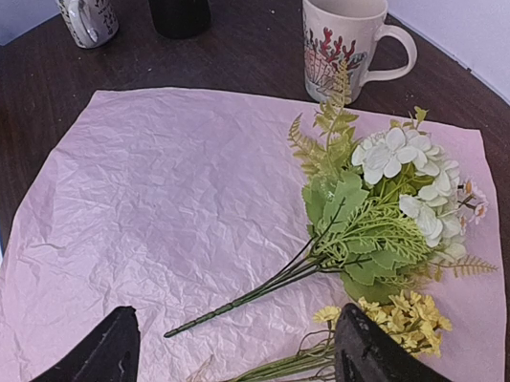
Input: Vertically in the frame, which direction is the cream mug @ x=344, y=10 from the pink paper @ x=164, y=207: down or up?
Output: up
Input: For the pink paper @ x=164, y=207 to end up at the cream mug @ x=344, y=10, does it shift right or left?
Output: right
